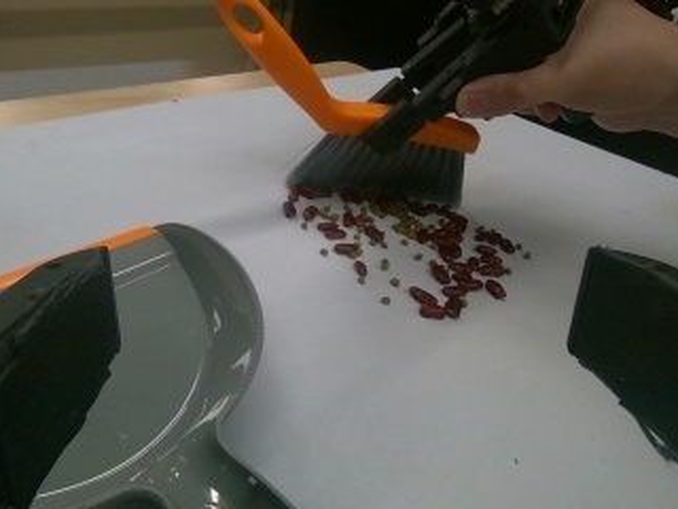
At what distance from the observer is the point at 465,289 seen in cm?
29.7

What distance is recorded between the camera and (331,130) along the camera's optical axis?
12.40 inches

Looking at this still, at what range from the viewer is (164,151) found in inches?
14.11

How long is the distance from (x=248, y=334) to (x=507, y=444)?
126mm

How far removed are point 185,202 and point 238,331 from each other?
0.461 feet

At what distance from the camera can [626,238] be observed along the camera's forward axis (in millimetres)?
406

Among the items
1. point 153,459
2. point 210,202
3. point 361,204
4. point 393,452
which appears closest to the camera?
point 153,459

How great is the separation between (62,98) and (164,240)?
0.938 ft

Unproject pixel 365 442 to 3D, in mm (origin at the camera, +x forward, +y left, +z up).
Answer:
(197, -11, -80)

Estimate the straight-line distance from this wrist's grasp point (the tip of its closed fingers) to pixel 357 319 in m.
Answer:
0.145

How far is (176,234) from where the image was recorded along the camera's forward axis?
0.258 metres

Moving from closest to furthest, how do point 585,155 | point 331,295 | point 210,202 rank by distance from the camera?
point 331,295 < point 210,202 < point 585,155

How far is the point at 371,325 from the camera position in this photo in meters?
0.255

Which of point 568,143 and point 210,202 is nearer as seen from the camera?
point 210,202

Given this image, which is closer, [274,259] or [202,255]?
[202,255]

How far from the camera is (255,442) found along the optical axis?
0.185 m

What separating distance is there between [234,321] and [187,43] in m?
1.628

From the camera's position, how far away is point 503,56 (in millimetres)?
259

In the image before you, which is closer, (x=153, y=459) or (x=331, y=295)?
(x=153, y=459)

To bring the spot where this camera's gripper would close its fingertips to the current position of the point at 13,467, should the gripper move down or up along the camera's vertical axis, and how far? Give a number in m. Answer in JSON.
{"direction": "down", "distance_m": 0.021}

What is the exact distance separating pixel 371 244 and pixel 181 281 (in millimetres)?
131

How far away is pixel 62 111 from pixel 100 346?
0.423 m

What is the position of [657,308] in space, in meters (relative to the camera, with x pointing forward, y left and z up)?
(0.078, -0.051, -0.009)

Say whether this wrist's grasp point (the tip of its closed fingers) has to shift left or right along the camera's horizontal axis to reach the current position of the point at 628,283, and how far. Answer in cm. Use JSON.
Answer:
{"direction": "right", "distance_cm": 5.1}

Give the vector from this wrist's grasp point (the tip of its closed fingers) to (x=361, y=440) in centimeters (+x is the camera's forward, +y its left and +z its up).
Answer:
(8.3, -1.1, -7.1)

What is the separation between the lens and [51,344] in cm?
6.4

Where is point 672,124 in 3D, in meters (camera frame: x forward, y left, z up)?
(0.295, -0.200, 0.078)
